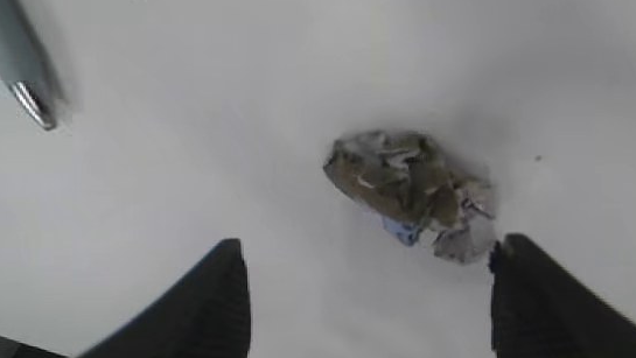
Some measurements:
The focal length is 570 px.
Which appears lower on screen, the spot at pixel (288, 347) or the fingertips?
The spot at pixel (288, 347)
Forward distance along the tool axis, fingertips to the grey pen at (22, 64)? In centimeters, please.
6.6
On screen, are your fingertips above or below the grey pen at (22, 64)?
Below
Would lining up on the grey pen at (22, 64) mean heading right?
No
